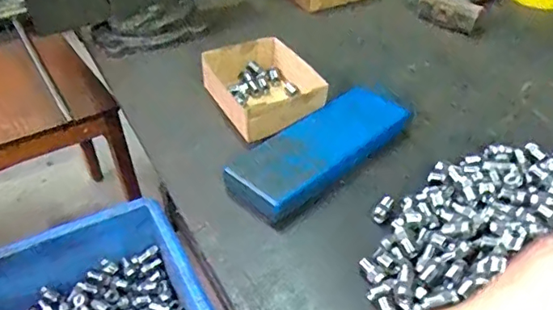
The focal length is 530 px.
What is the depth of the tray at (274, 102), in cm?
70.7
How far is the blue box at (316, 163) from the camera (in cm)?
62.7
